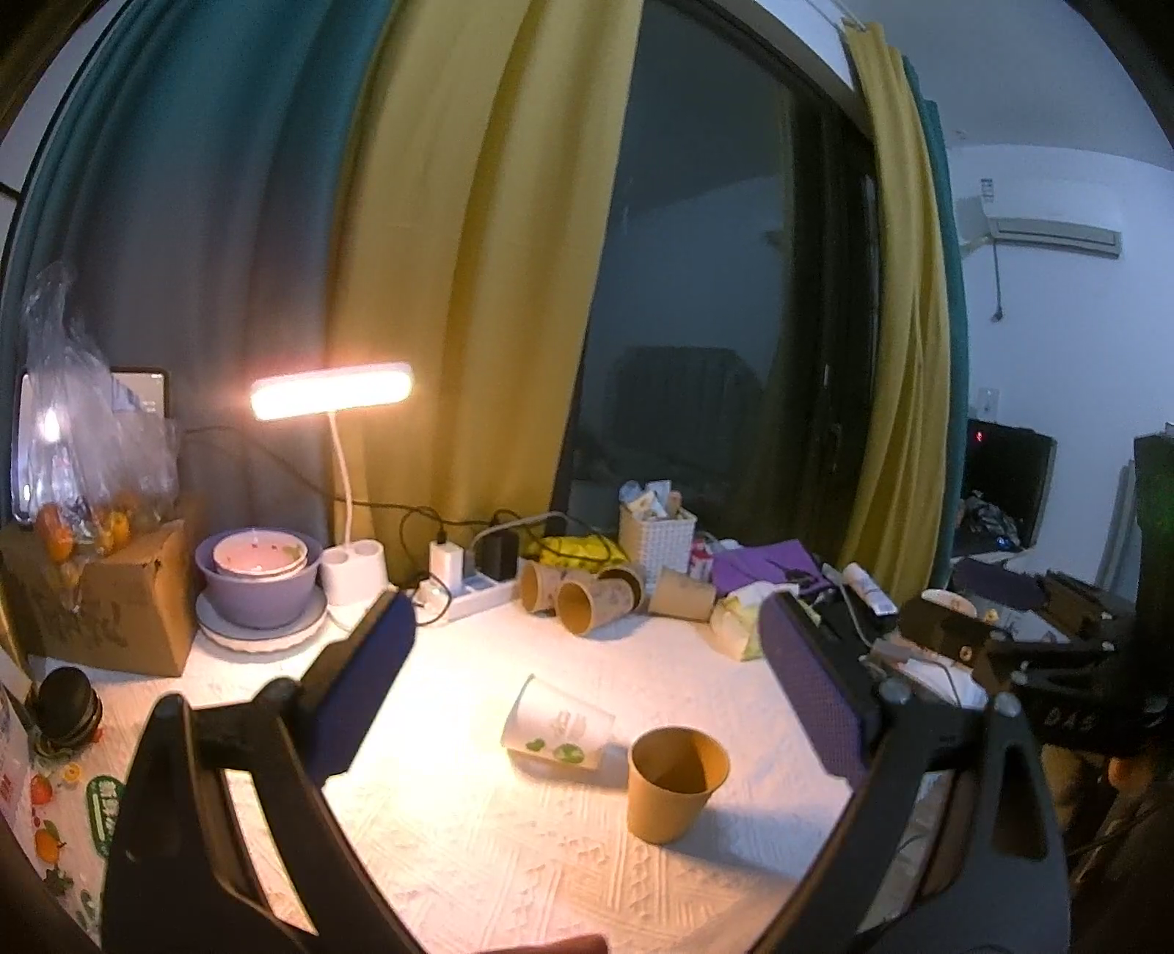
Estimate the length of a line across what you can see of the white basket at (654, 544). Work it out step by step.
True size ≈ 10.7 cm
Edges: (623, 548), (690, 550)
Size in the image = sqrt((690 - 623)^2 + (550 - 548)^2) = 67 px
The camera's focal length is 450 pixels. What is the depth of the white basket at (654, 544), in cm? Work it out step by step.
Distance from the camera = focal length * true size / size in the image = 450 * 10.7 / 67 = 71.9 cm
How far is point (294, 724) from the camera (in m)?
0.061
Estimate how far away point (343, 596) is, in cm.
48.6
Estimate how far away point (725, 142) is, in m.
1.027
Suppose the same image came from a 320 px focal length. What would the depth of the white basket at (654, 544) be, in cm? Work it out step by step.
Distance from the camera = focal length * true size / size in the image = 320 * 10.7 / 67 = 51.1 cm
